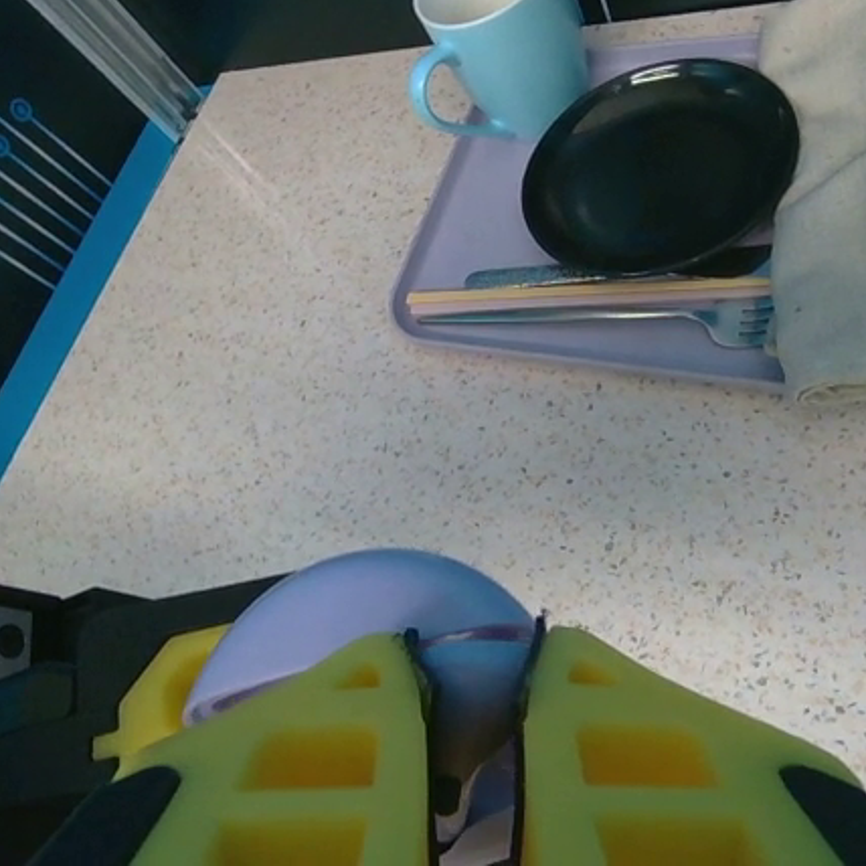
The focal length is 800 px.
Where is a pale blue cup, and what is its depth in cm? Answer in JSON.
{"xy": [516, 11], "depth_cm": 41.1}
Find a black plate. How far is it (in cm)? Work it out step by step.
Location: (666, 162)
Edges: (529, 165), (794, 165)
Size in pixels = 794 − 529 = 265 px
True size ≈ 14.6 cm
Distance = focal length × true size / size in pixels = 800 × 14.6 / 265 = 44.1 cm
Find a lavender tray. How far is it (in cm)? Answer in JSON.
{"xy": [472, 229], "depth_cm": 48.6}
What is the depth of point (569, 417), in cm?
40.7
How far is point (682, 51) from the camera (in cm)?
47.4
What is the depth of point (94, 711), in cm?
11.7
